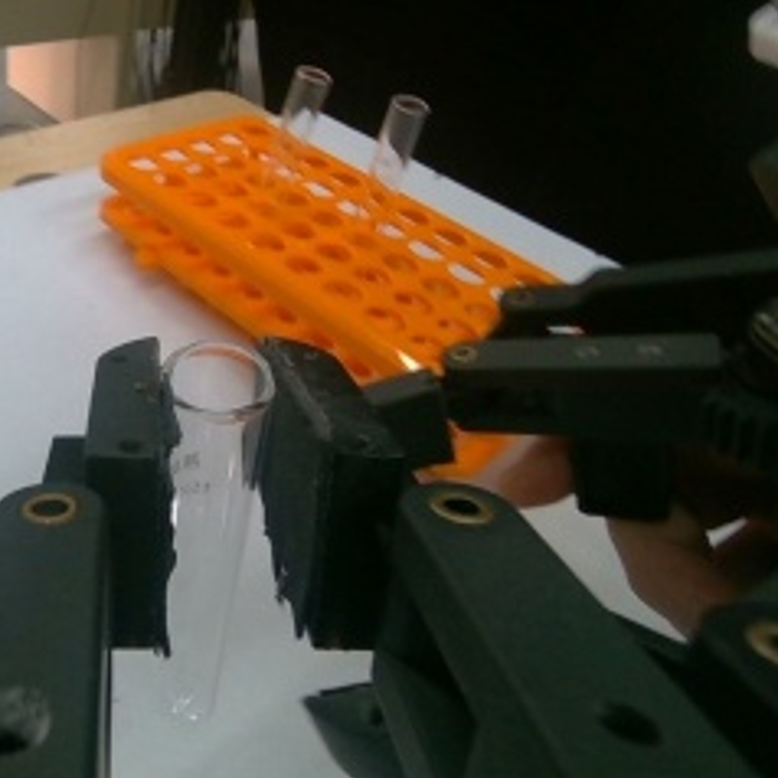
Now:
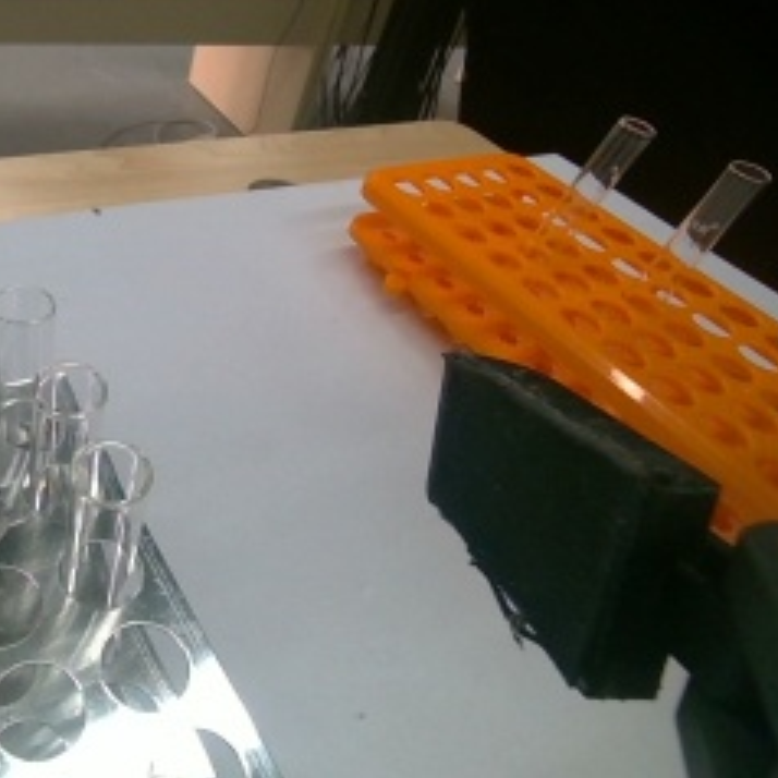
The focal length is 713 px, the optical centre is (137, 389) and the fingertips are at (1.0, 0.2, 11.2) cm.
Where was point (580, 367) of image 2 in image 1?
[310, 315]
